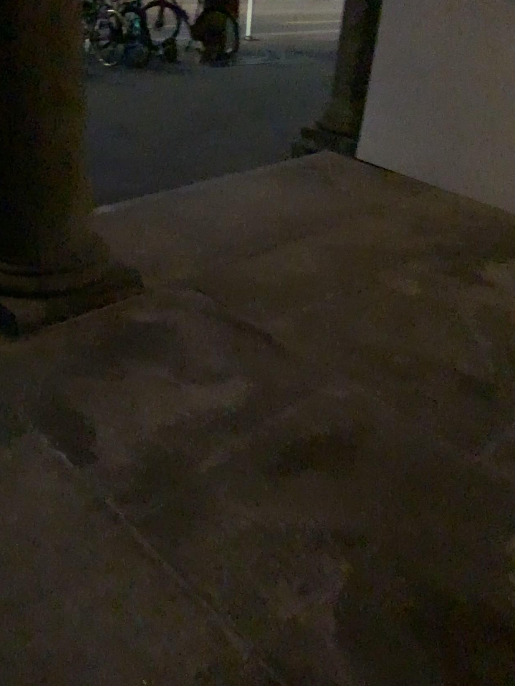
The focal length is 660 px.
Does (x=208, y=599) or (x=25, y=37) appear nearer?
(x=208, y=599)

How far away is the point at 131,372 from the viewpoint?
2.36 m

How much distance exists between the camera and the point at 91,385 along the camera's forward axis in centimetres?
228

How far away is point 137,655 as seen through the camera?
1.48 meters

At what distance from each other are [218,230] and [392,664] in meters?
2.44

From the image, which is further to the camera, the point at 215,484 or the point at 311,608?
the point at 215,484

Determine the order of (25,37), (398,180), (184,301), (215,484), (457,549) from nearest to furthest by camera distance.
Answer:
(457,549)
(215,484)
(25,37)
(184,301)
(398,180)

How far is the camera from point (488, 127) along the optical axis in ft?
12.8

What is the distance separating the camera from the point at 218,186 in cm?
405

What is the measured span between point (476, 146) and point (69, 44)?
2629 mm

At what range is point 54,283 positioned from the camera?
2572 millimetres

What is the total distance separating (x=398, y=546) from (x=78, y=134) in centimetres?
180

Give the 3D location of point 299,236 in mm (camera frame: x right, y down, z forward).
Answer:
(221, -568, 3499)

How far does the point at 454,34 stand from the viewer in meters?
3.86

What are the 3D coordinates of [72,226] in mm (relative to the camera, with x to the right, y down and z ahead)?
(-729, -457, 2575)

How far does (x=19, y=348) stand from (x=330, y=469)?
4.03 feet

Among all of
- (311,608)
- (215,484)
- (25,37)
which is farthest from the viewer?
(25,37)

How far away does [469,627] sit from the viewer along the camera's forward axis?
162cm

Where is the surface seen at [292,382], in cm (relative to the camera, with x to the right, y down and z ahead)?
(13, 14, 240)

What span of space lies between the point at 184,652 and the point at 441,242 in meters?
2.69

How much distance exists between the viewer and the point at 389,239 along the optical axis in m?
3.56

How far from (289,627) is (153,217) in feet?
8.27
